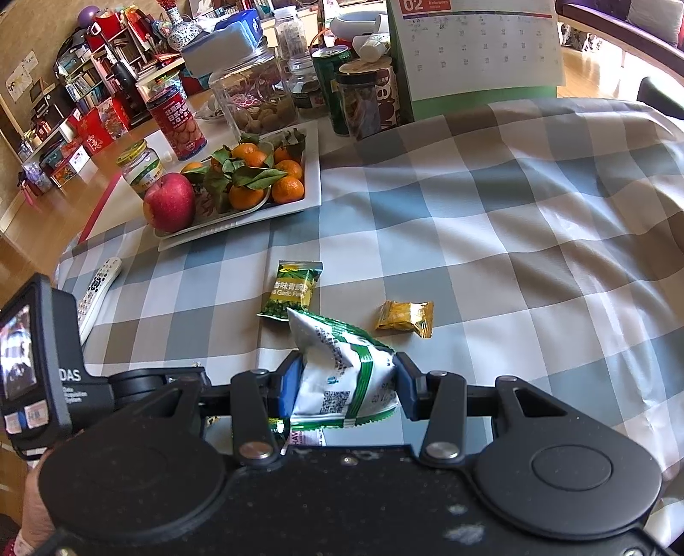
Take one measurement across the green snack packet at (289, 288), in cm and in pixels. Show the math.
Actual size: about 3.8 cm
Endpoints: (274, 283), (311, 297)
Size in pixels = sqrt((311 - 274)^2 + (297 - 283)^2) = 40 px
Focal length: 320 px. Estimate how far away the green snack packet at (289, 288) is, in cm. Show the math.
Distance = focal length * actual size / size in pixels = 320 * 3.8 / 40 = 30.4 cm
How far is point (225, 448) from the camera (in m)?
0.23
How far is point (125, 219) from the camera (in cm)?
50.2
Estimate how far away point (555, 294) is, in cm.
25.5
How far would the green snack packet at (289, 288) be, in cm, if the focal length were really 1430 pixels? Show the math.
Distance = focal length * actual size / size in pixels = 1430 * 3.8 / 40 = 135.8 cm
